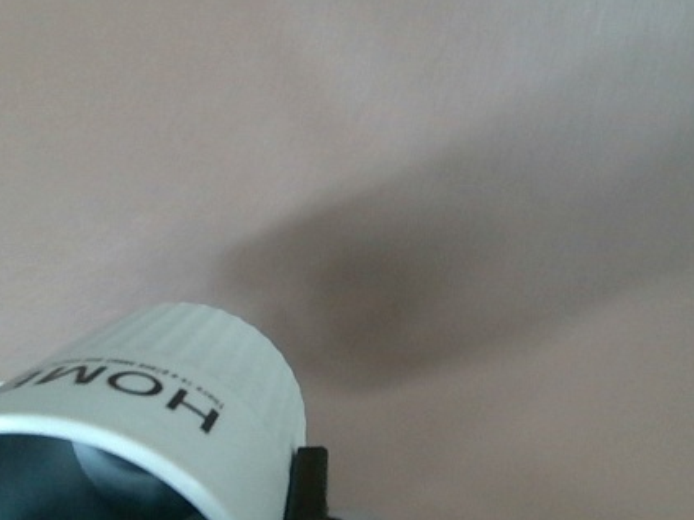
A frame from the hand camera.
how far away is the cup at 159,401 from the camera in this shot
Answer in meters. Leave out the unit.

0.12

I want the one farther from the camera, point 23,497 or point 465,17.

point 465,17

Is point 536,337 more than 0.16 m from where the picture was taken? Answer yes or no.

Yes

